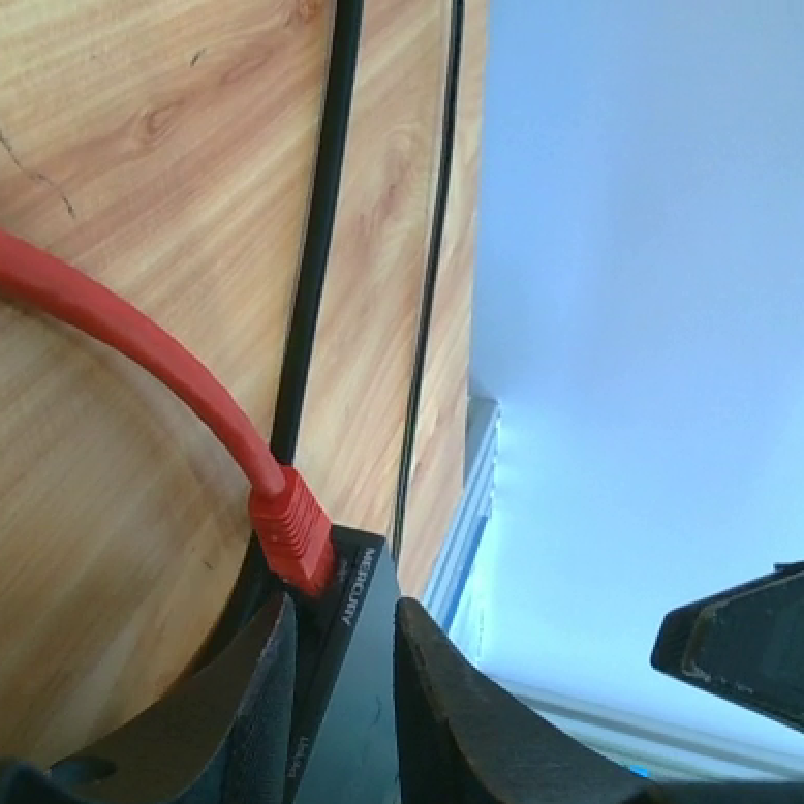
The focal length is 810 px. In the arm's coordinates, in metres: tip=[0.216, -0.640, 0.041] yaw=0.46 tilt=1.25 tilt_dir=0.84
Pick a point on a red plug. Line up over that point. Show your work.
Red plug: at (294, 528)
Going straight down, the gripper lands at: (209, 583)
Gap right in the image ≈ 0.004 m
Gap up in the image ≈ 0.014 m
Image right, in the arm's axes = (cos(yaw), sin(yaw)) = (cos(0.46), sin(0.46)) = (0.896, 0.444)
Image up, in the arm's axes = (-sin(yaw), cos(yaw)) = (-0.444, 0.896)
Move = gap right × image right + gap up × image up = 0.004 × (0.896, 0.444) + 0.014 × (-0.444, 0.896) = (-0.003, 0.014) m
Target = tip + move = (0.216, -0.640) + (-0.003, 0.014) = (0.213, -0.626) m
Distance to move = √((-0.003)² + 0.014²) = 0.014 m
Lined up to begin with (within 0.02 m)? 0.014 < 0.02, so yes
